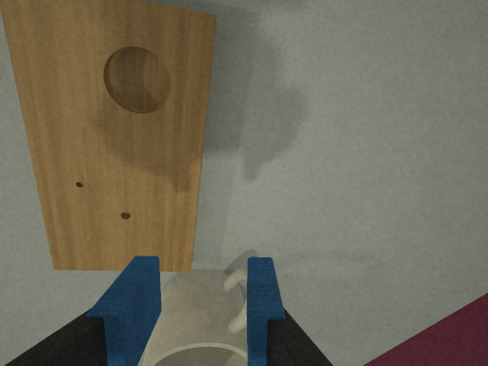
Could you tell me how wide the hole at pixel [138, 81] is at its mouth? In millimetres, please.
~39 mm
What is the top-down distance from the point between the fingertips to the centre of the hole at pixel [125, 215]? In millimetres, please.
~70 mm
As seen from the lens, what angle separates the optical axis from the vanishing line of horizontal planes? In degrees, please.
~60 degrees
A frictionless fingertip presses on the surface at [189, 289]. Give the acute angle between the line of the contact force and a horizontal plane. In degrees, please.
~2 degrees
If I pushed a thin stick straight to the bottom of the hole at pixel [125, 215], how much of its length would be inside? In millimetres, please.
~7 mm
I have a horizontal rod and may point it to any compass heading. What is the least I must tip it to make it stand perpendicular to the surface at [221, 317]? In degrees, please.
~1 degree
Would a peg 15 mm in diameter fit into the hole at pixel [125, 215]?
nope
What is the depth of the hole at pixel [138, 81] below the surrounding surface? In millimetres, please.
~11 mm
